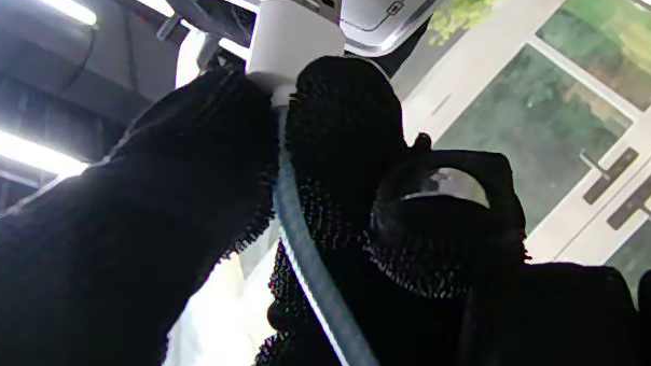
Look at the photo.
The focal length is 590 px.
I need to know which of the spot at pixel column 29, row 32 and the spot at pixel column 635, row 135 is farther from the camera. The spot at pixel column 29, row 32.
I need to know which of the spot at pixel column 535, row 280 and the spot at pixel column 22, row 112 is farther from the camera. The spot at pixel column 22, row 112.
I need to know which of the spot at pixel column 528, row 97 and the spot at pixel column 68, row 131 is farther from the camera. The spot at pixel column 68, row 131.
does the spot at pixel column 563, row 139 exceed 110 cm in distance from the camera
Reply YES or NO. NO.
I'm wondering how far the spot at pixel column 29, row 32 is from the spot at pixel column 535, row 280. 327.3 cm.
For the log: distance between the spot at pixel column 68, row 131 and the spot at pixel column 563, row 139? 273.1 cm.
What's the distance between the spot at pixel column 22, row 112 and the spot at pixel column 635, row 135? 286.6 cm.
